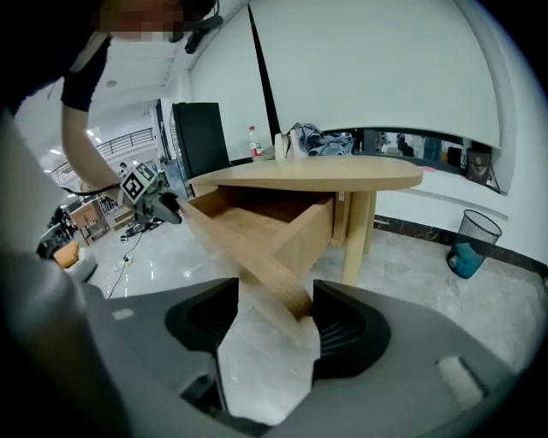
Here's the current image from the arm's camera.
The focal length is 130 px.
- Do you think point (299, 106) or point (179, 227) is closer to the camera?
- Point (299, 106), it seems.
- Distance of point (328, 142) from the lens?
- About 72.0 cm.
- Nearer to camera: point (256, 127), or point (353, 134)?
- Point (353, 134) is closer to the camera.
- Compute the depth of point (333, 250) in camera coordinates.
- The depth is 62.5 cm.
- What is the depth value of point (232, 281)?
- The camera is 8.8 cm from point (232, 281).
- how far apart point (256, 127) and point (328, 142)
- ~83.2 cm
